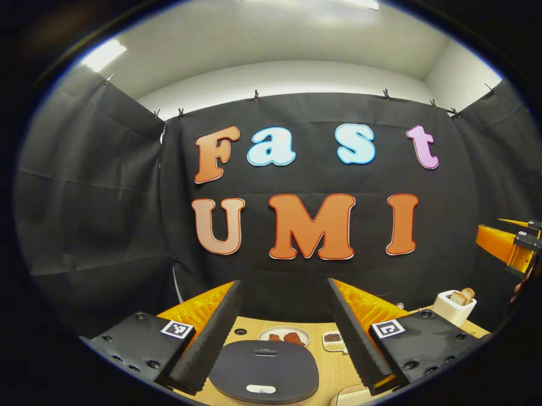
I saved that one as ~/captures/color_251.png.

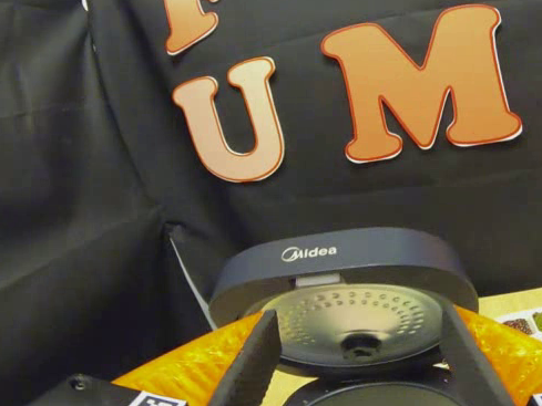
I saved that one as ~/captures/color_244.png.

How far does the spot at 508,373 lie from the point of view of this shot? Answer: 0.082 m.
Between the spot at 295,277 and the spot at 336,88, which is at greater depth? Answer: The spot at 336,88.
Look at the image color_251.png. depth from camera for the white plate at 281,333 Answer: 0.571 m.
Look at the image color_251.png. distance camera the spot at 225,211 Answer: 0.871 m.
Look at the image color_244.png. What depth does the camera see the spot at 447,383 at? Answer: 0.324 m.
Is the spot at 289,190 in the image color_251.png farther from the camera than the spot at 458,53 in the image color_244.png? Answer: Yes.
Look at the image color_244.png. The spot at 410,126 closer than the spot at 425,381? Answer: No.
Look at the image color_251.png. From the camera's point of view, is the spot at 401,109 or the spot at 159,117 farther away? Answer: The spot at 159,117.
